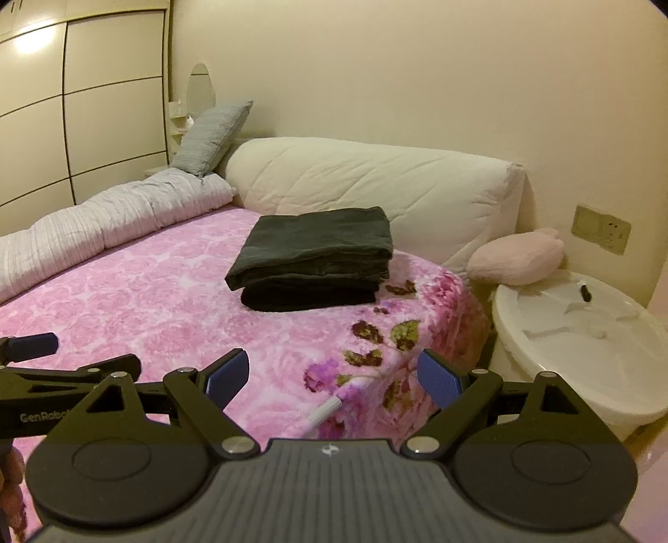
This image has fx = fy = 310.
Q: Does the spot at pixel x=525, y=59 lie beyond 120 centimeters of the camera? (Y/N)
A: N
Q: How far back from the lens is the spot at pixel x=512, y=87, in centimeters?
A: Roughly 60.0 centimeters
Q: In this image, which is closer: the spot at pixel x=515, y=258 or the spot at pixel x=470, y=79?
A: The spot at pixel x=515, y=258
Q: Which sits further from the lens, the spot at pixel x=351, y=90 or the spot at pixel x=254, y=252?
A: The spot at pixel x=351, y=90
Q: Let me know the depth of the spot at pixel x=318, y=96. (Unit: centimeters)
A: Roughly 104.0 centimeters
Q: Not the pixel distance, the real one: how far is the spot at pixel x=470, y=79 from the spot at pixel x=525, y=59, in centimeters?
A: Roughly 18.0 centimeters
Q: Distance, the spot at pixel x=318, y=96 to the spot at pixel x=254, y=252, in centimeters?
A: Roughly 79.4 centimeters
